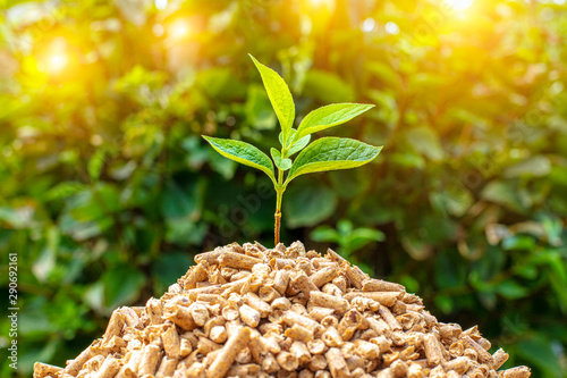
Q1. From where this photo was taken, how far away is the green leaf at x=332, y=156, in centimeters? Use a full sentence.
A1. The estimated depth of the green leaf at x=332, y=156 from the camera is 29.6 centimeters.

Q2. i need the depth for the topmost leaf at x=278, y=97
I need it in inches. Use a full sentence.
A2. From the viewpoint of this photo, the topmost leaf at x=278, y=97 is 11.7 inches away.

